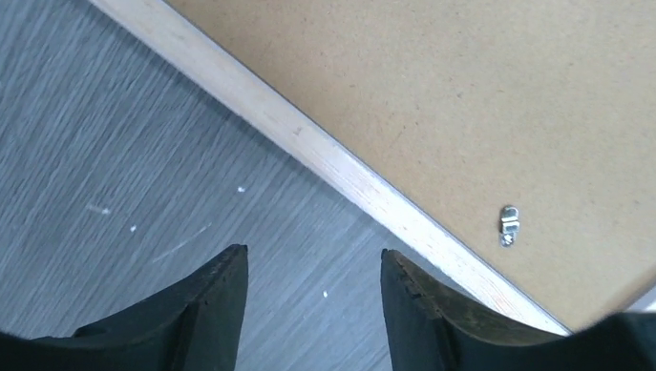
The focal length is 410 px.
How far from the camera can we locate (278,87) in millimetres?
170

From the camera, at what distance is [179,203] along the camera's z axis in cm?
19.2

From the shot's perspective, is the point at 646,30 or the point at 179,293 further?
the point at 646,30

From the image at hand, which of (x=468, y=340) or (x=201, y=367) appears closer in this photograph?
(x=468, y=340)

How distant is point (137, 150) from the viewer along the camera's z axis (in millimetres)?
181

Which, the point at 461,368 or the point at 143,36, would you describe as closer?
the point at 461,368

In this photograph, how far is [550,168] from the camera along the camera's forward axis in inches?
7.75

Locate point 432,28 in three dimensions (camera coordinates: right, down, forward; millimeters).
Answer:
(42, -63, 169)

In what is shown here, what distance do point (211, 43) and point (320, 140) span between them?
2.17 inches

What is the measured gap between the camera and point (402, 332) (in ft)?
0.360

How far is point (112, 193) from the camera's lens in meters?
0.187

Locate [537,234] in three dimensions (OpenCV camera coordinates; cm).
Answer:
(10.6, 2.5, 20.9)

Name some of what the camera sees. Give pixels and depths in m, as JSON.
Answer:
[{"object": "small metal clip", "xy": [510, 226], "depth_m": 0.204}, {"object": "board", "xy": [488, 89], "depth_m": 0.179}]

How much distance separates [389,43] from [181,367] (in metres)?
0.141

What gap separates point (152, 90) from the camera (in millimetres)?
173

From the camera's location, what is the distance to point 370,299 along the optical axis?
222mm

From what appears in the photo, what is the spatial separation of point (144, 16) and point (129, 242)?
4.14 inches

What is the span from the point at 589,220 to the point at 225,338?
19.0 cm
